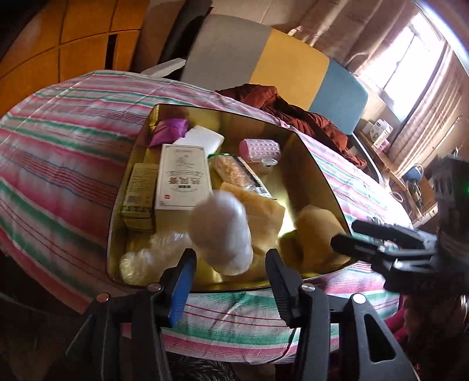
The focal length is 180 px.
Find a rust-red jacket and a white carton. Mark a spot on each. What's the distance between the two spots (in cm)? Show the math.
Rust-red jacket: pixel (307, 117), depth ~ 58.1 cm
White carton: pixel (183, 179), depth ~ 16.6 cm
Gap across the image ~ 45.6 cm
Depth gap = 58.1 - 16.6 = 41.5 cm
Straight-line distance = sqrt(gap across the image**2 + depth gap**2) = sqrt(45.6**2 + 41.5**2) = 61.7 cm
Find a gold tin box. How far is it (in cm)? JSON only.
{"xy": [304, 171], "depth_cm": 30.9}
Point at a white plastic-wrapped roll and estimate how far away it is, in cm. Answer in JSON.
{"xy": [223, 231], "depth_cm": 10.7}
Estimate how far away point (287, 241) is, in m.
0.235
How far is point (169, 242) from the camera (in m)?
0.141
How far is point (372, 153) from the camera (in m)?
0.928
